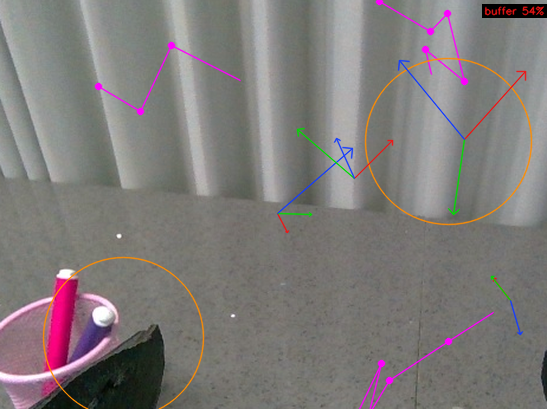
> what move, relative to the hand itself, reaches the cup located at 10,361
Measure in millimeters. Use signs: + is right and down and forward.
(-223, 164, 167)
